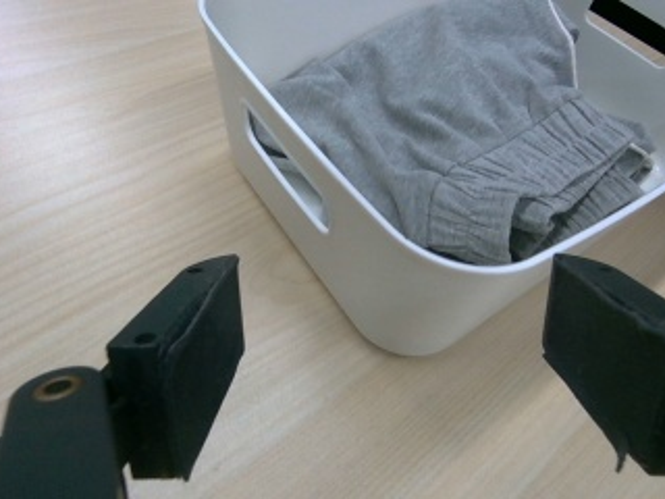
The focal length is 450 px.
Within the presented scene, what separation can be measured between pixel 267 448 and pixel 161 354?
141mm

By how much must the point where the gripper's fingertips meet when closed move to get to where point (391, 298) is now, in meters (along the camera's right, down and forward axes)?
(0.007, 0.012, 0.065)

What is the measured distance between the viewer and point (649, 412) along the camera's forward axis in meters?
0.068

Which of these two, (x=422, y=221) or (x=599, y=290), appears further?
(x=422, y=221)

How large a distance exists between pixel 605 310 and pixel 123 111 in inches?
12.02

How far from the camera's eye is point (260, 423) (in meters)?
0.198

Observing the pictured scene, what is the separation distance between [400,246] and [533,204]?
9.8cm

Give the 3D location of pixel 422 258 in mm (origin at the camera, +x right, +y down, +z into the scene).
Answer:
(30, 3, 145)

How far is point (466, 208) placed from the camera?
0.208 meters

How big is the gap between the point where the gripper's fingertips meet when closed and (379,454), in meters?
0.115

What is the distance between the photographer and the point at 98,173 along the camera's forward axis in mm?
268

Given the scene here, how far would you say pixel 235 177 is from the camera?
275 mm

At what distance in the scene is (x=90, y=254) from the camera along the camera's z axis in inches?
9.37

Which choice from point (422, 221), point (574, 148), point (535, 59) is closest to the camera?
point (422, 221)

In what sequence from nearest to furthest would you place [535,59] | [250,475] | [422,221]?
1. [250,475]
2. [422,221]
3. [535,59]

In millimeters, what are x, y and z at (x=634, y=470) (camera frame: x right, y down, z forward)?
(139, 102, 198)

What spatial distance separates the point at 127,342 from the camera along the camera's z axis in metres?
0.070

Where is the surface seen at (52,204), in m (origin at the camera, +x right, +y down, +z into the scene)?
(-0.151, -0.024, 0.253)

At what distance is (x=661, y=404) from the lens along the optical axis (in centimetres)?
6.6

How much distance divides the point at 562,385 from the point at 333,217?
5.67 inches

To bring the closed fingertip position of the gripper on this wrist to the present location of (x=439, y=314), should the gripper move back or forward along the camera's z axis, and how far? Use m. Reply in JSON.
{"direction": "forward", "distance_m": 0.064}

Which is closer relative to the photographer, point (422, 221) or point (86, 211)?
point (422, 221)

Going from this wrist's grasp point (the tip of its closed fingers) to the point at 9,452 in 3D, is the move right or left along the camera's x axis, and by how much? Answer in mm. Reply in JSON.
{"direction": "left", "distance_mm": 56}

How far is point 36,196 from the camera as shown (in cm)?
25.6

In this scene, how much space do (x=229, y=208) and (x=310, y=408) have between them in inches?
4.77

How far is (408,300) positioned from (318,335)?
66 millimetres

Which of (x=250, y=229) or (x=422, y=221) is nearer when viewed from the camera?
(x=422, y=221)
